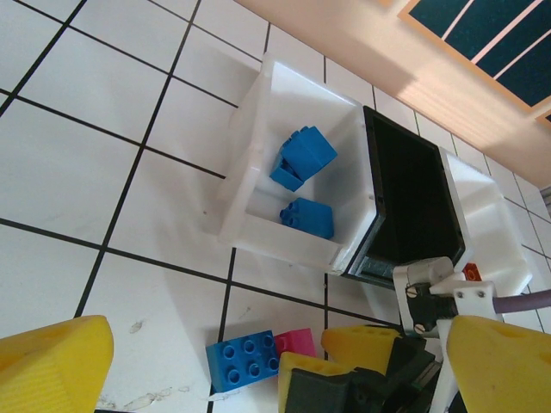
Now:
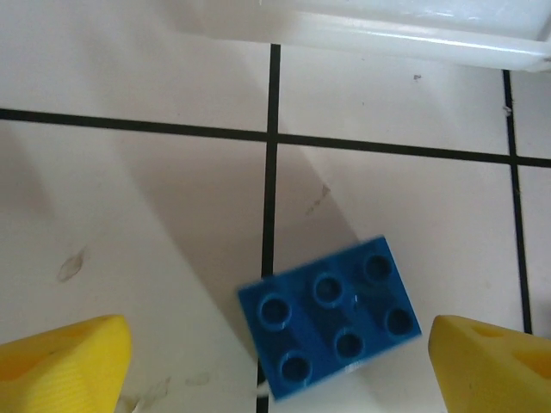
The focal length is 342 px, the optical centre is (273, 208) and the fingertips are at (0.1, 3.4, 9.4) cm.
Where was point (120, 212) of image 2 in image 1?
[161, 305]
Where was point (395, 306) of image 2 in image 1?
[272, 358]
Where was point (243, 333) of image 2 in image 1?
[206, 370]
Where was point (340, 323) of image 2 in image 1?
[252, 361]
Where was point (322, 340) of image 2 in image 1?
[244, 367]
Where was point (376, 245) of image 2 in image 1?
[268, 332]
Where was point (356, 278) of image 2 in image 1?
[260, 344]
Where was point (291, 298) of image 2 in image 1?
[235, 348]
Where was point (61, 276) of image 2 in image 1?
[131, 331]
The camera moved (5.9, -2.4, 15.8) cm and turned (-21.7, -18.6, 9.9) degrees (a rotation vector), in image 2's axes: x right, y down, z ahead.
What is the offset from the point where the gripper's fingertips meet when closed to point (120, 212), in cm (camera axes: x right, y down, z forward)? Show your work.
Match in image 1: (161, 305)
Lens distortion: small
Without the rotation = (161, 305) rotated by (21.7, 18.6, -9.9) degrees = (284, 178)
Parallax in x = 284 - 120 = 164 px
Pixels from centre = 284 - 273 = 11 px
Depth = (focal length × move right - pixels from centre × move ahead) / parallax = (342 × 5.9 - 11 × 15.8) / 164 = (2017.8 - 173.8) / 164 = 1844 / 164 = 11.2 cm
Right of the camera = (x - centre x) × depth / focal length = (120 - 273) × 11.2 / 342 = -5.0 cm
Down from the camera = (y - centre y) × depth / focal length = (212 - 208) × 11.2 / 342 = 0.1 cm
Offset = (right, down, depth) - fingertips = (-5.0, 0.1, 11.2) - (0.1, 3.4, 9.4) = (-5.1, -3.3, 1.8) cm
Between the fingers? no
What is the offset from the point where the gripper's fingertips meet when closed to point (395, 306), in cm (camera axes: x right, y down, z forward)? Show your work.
Match in image 1: (272, 358)
Lens distortion: small
Without the rotation = (272, 358) rotated by (21.7, 18.6, -9.9) degrees = (398, 212)
Parallax in y = 212 - 306 = -94 px
Pixels from centre = 212 - 208 = 4 px
Depth = (focal length × move down - pixels from centre × move ahead) / parallax = (342 × (-2.4) - 4 × 15.8) / (-94) = (-820.8 - 63.2) / (-94) = -884 / (-94) = 9.4 cm
Right of the camera = (x - centre x) × depth / focal length = (395 - 273) × 9.4 / 342 = 3.4 cm
Down from the camera = (y - centre y) × depth / focal length = (306 - 208) × 9.4 / 342 = 2.7 cm
Offset = (right, down, depth) - fingertips = (3.4, 2.7, 9.4) - (0.1, 3.4, 9.4) = (3.3, -0.7, 0.0) cm
Between the fingers? maybe
